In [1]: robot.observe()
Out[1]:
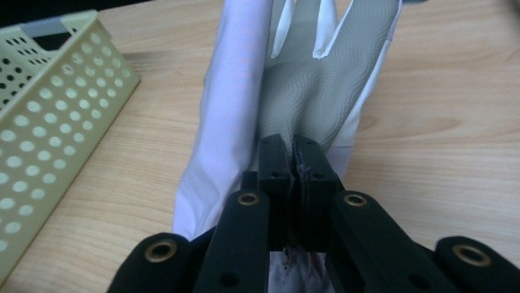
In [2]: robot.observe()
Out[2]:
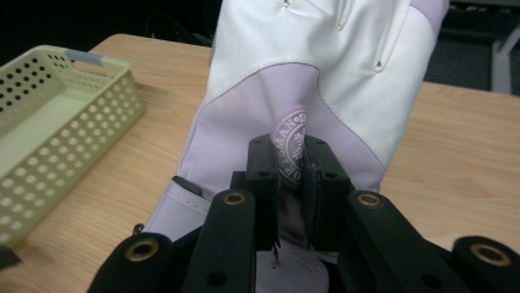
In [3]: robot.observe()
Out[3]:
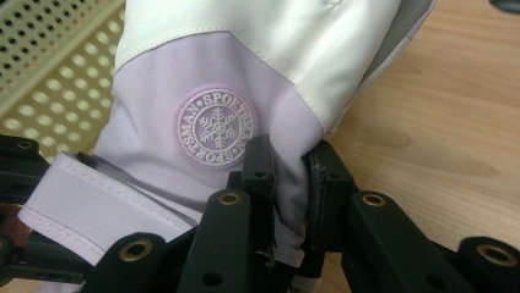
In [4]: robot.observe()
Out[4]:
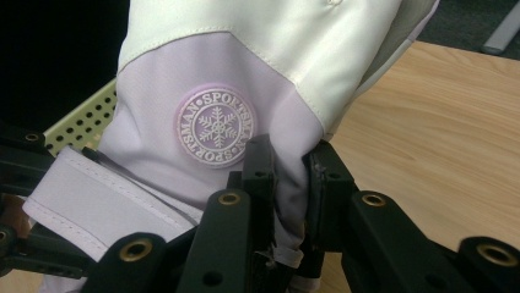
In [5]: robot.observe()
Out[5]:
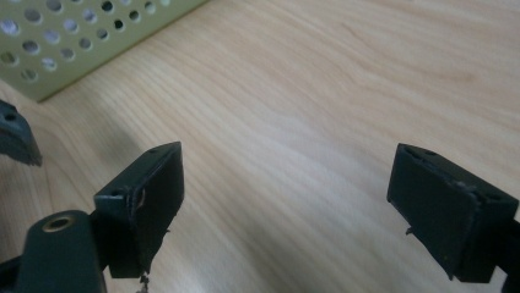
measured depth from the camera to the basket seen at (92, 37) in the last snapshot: 8.1 inches
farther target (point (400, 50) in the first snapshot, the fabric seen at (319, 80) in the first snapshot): Point (400, 50) in the first snapshot
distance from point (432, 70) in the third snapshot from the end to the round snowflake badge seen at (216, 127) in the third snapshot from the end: 8.0 inches
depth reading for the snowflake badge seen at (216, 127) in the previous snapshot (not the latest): 3.5 inches
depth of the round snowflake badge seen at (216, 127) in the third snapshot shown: 3.4 inches
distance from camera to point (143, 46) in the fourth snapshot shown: 3.3 inches
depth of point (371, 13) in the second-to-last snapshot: 3.1 inches
